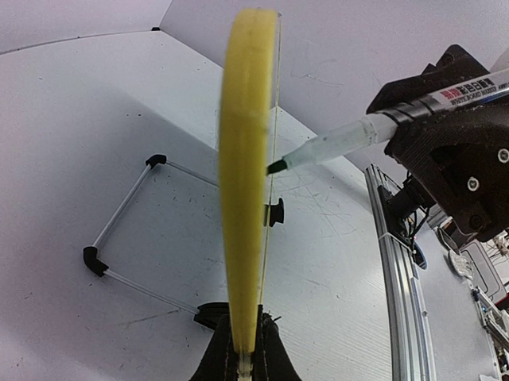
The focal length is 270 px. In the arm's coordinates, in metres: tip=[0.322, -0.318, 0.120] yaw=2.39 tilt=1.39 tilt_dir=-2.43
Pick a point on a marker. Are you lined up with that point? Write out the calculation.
Marker: pixel (375, 127)
Going straight down, the gripper lands at: (164, 371)
Gap right in the picture ≈ 0.002 m
Gap up in the picture ≈ 0.031 m
Picture right, in the arm's axes = (cos(yaw), sin(yaw)) = (cos(2.39), sin(2.39)) = (-0.731, 0.683)
Picture up, in the arm's axes = (-sin(yaw), cos(yaw)) = (-0.683, -0.731)
Move = gap right × picture right + gap up × picture up = 0.002 × (-0.731, 0.683) + 0.031 × (-0.683, -0.731) = (-0.023, -0.021) m
Target = tip + move = (0.322, -0.318) + (-0.023, -0.021) = (0.299, -0.339) m
Length of the move = √((-0.023)² + (-0.021)²) = 0.031 m
Lined up (within 0.02 m)? 0.031 ≥ 0.02, so no
